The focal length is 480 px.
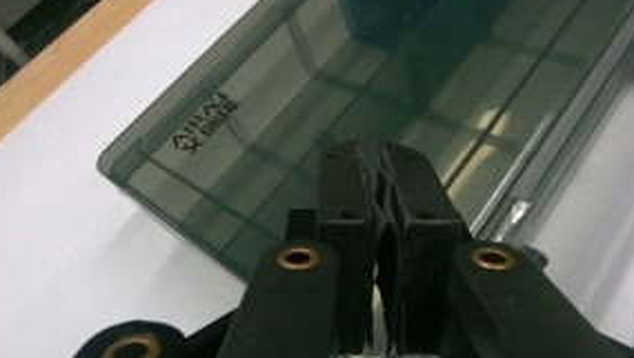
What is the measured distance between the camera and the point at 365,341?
3.55 inches

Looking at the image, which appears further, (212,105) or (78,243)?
(78,243)

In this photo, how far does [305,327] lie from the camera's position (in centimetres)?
6.2

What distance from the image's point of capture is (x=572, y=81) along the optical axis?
0.185 metres

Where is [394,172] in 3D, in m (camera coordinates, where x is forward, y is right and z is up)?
(0.103, 0.017, 0.001)

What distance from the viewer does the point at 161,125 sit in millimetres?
186

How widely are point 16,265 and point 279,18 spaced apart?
165 mm

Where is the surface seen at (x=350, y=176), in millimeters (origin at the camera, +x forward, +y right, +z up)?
(103, 7, 0)

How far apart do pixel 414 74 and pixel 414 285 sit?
0.378 ft

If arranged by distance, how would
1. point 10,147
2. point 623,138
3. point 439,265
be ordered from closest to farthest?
point 439,265 < point 623,138 < point 10,147

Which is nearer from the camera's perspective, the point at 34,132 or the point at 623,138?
the point at 623,138

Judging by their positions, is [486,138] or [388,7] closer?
[486,138]

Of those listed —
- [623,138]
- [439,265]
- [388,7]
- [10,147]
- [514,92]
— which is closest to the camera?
[439,265]

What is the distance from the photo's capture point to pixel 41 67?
0.370 metres

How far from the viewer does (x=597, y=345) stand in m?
0.056

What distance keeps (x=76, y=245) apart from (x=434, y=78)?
0.174m

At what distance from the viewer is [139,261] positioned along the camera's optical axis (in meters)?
0.204

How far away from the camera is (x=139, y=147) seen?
0.594ft

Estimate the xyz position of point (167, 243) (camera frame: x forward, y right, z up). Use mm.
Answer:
(206, -63, -28)

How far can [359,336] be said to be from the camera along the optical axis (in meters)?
0.088

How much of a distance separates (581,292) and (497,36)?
0.119 metres

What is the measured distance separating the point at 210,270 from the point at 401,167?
0.111 meters

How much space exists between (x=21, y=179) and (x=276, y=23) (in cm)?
16.6
